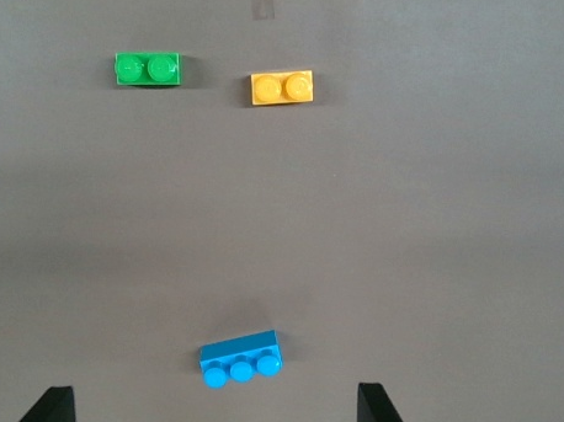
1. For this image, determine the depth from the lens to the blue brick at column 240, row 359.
That's 0.558 metres.
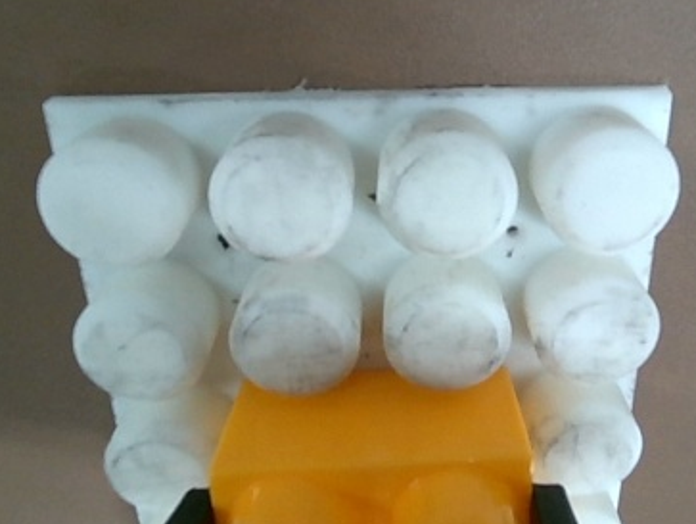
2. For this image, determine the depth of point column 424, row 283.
That's 0.157 metres.
